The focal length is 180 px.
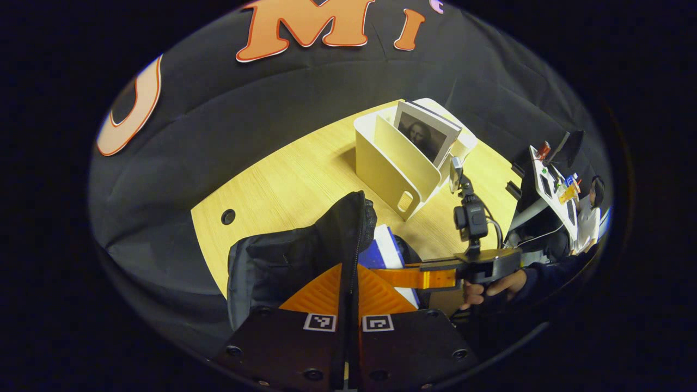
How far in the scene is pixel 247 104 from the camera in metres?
0.331

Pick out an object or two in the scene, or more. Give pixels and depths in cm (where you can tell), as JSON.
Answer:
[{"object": "wooden table", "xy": [282, 184], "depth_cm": 49.3}, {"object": "cream bookshelf", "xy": [393, 163]}, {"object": "book", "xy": [387, 247]}]

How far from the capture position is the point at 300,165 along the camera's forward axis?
0.532 metres

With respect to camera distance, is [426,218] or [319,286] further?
[426,218]

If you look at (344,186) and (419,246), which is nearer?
(419,246)

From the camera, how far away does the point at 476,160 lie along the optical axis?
551mm

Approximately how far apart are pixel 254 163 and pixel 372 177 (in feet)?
1.343

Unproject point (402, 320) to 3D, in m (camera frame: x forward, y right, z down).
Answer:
(0.061, 0.026, 0.066)

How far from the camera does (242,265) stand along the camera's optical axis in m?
0.305

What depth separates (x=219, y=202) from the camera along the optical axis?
1.517 ft

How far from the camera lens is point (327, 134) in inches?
23.77

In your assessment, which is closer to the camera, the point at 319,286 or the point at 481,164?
the point at 319,286

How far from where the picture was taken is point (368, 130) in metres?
0.411

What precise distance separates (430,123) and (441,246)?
341 mm

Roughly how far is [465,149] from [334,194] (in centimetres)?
41.8

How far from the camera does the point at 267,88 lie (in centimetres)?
32.5

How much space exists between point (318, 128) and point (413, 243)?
0.549 metres

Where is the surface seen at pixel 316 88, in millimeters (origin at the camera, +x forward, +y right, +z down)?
(420, -93, -382)
